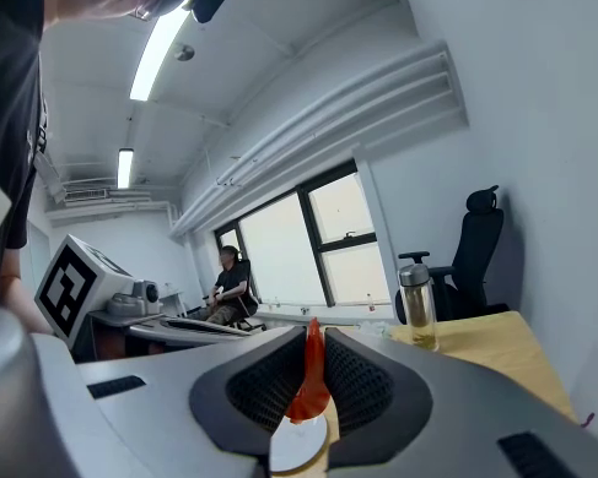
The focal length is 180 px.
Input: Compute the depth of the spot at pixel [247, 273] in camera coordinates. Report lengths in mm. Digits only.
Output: 2266
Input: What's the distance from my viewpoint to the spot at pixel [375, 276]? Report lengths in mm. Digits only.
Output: 2044
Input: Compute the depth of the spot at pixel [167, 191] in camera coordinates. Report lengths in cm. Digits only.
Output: 411.7
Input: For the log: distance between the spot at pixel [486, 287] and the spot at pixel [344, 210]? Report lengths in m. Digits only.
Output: 1.647
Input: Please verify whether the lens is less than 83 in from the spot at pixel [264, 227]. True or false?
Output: false
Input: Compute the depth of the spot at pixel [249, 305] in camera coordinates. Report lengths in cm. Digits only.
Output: 222.8
